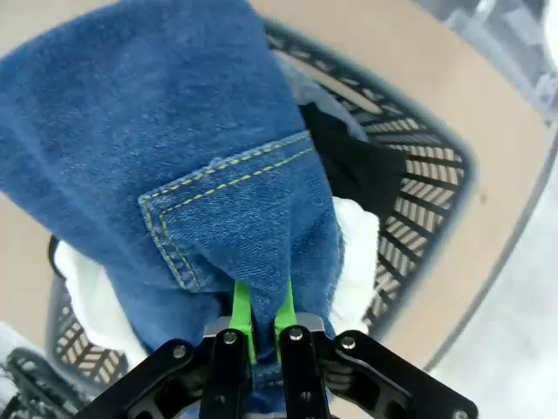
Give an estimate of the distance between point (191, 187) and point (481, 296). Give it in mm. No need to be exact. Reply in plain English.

Going straight from point (191, 187) to point (481, 296) covers 1655 mm.

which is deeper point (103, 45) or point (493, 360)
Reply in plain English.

Between point (103, 45) and point (493, 360), the one lying at greater depth is point (493, 360).

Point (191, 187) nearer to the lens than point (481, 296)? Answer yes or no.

yes

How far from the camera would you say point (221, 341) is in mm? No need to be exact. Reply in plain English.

From the viewpoint of this photo, point (221, 341) is 98 mm away.

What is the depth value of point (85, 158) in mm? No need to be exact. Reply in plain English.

In camera coordinates, point (85, 158) has a depth of 100 mm.

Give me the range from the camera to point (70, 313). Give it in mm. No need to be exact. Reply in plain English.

In camera coordinates, point (70, 313) has a depth of 215 mm.

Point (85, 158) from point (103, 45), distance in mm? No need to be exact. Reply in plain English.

From point (85, 158) to point (103, 45) it is 41 mm.

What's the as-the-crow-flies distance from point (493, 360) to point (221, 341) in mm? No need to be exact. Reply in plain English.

Point (221, 341) lies at a distance from point (493, 360) of about 1497 mm.

